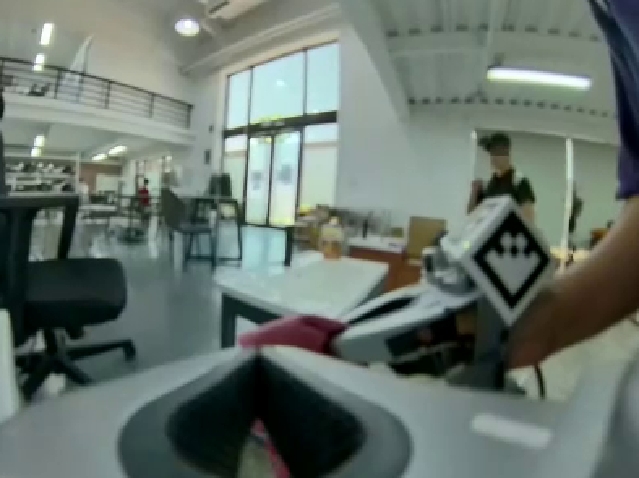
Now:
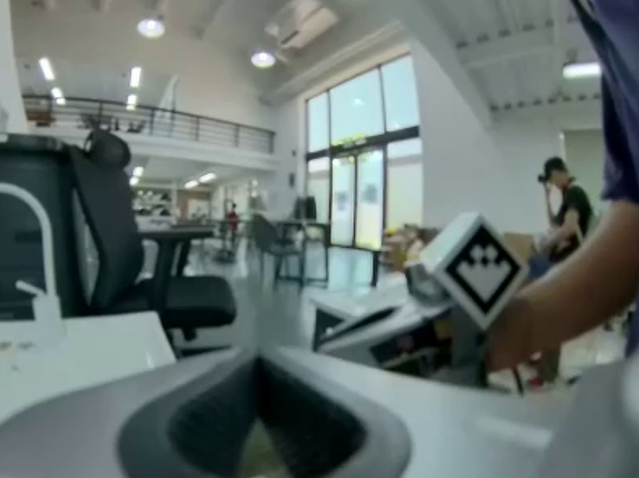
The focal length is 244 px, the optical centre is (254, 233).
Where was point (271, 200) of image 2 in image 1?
[185, 176]
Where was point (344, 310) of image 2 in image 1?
[255, 294]
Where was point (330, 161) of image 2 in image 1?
[247, 139]
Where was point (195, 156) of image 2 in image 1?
[104, 125]
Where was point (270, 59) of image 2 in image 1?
[194, 27]
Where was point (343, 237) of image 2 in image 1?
[257, 216]
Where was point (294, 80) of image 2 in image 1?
[217, 53]
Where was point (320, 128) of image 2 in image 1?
[239, 106]
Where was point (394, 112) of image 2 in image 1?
[315, 96]
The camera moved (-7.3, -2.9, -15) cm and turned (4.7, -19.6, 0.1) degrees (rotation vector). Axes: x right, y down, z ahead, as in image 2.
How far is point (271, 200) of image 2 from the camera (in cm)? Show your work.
In image 1: (185, 176)
Lens distortion: small
Corrected for the turn = (185, 176) rotated by (-4.7, 19.6, -0.1) degrees = (271, 199)
Disparity in y = 199 - 200 = -1 px, too small to triangulate
Estimated depth ≈ 711.3 cm
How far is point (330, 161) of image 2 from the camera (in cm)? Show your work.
In image 1: (247, 139)
Lens distortion: small
Corrected for the turn = (247, 139) rotated by (-4.7, 19.6, -0.1) degrees = (332, 157)
Disparity in y = 157 - 161 = -4 px, too small to triangulate
Estimated depth ≈ 574.6 cm
